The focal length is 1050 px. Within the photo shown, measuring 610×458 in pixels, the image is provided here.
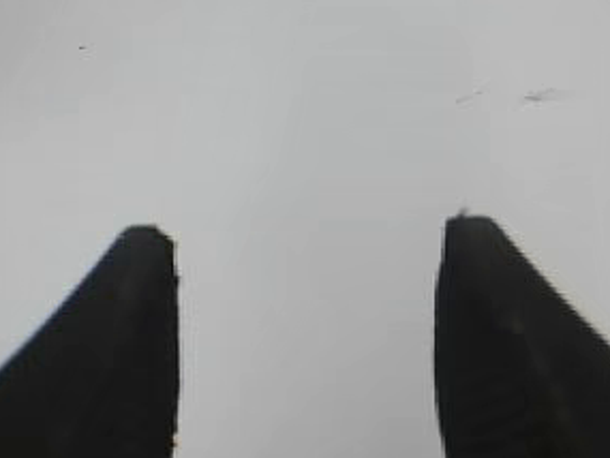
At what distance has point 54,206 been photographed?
35.9 cm

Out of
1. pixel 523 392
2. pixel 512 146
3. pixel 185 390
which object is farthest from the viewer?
pixel 512 146

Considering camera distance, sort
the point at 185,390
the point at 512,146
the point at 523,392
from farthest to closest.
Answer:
the point at 512,146 > the point at 185,390 > the point at 523,392

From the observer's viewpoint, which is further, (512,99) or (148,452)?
(512,99)

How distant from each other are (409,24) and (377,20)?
0.013 m

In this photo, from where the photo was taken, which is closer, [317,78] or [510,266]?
[510,266]

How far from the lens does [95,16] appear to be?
39.1 centimetres

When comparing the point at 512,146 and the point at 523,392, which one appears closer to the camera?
the point at 523,392

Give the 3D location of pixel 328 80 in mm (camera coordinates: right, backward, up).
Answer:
(9, -389, 55)

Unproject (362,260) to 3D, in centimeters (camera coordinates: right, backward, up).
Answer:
(2.0, -36.1, -1.0)

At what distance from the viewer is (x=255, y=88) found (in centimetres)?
38.5

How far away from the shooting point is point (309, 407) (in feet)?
1.114

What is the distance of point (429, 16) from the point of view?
40.6 centimetres

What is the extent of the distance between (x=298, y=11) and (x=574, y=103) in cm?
11.2

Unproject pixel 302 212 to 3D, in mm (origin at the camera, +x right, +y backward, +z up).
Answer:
(-1, -366, 6)

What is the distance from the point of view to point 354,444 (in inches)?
13.23

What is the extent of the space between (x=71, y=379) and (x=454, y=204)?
0.970 ft

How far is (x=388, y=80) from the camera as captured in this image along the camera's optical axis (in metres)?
0.392

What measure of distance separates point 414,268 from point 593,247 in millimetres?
65

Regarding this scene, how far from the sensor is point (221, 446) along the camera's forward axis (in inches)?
13.08

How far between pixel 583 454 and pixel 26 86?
0.329 m

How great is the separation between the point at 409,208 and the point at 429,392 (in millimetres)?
64

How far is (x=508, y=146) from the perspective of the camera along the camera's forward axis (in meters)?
0.385
